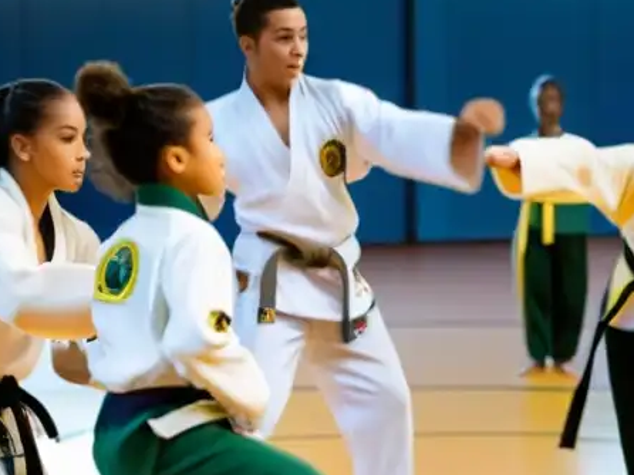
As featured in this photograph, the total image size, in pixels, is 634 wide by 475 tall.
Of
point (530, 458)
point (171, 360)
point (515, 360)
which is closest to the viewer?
point (171, 360)

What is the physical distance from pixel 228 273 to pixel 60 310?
1.30 ft

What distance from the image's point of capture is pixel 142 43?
14891 millimetres

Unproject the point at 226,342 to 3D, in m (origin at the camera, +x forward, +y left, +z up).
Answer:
(2.97, 0.15, -0.18)

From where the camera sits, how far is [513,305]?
11.2m

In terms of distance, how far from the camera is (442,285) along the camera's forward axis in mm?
12257

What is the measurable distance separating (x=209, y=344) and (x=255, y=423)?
23 cm

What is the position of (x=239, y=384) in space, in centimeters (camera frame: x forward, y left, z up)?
(301, 13, -25)

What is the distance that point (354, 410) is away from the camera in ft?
15.2

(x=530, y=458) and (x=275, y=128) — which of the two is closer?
(x=275, y=128)

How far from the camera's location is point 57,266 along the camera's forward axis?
3332mm

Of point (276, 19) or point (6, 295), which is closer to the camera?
point (6, 295)

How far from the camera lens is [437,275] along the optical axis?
13.0 meters

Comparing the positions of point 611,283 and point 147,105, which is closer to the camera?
point 147,105

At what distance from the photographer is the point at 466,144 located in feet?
12.6

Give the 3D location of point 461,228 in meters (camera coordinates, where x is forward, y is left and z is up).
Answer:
(15.48, -1.29, 0.08)

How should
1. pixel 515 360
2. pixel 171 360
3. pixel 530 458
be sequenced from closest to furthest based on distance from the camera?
pixel 171 360
pixel 530 458
pixel 515 360

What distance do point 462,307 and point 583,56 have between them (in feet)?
16.2

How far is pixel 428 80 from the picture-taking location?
596 inches

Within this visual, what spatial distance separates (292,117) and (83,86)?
4.18 ft

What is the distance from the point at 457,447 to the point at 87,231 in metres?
3.07

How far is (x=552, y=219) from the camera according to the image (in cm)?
866

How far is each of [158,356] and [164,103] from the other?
0.47m
